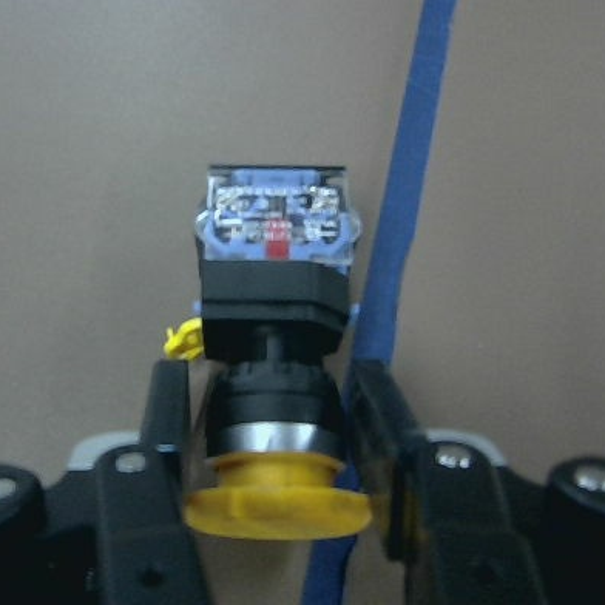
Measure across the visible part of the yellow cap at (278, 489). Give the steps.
Real span ≈ 1.7 cm
Edges: (278, 452), (278, 539)
Span in pixels = 539 - 452 = 87 px
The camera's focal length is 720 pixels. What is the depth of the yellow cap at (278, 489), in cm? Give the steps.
Distance = focal length * real span / span in pixels = 720 * 1.7 / 87 = 14.1 cm
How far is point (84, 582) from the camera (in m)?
0.079
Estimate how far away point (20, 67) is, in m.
0.213
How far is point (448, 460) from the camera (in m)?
0.112
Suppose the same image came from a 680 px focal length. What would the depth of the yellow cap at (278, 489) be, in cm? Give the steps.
Distance = focal length * real span / span in pixels = 680 * 1.7 / 87 = 13.3 cm
